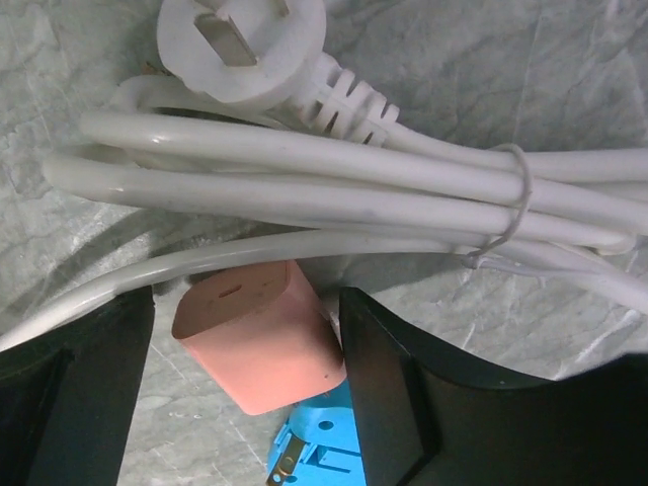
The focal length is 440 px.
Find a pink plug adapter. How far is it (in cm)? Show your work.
Pixel: (251, 324)
Endpoints: (202, 367), (321, 307)
Size in the image = √((321 - 202)² + (367 - 307)²) = 133 px
Real size ≈ 4.0 cm
Depth = focal length · real size / size in the image = 440 · 4.0 / 133 = 13.2 cm
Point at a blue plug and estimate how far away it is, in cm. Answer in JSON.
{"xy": [314, 456], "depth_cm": 18.1}
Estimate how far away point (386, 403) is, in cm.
9.3
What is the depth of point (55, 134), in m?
0.12
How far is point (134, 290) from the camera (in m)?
0.14
